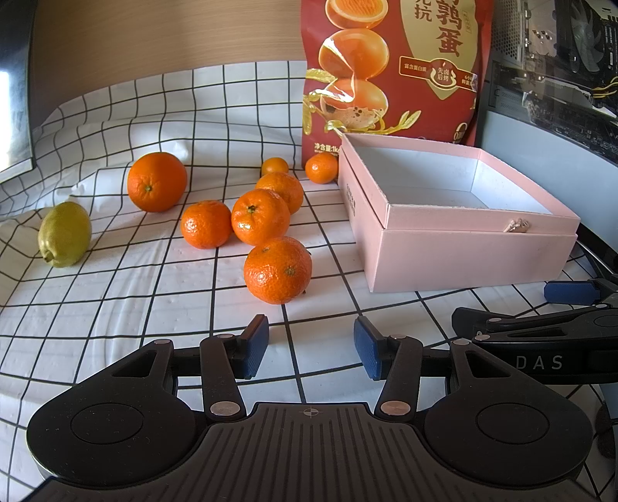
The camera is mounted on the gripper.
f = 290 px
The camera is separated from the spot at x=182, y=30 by 294 millimetres.
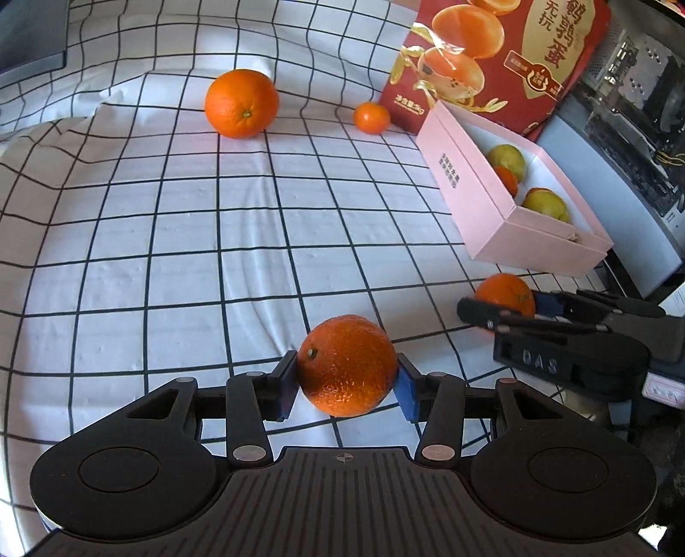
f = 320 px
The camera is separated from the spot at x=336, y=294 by 203 millimetres.
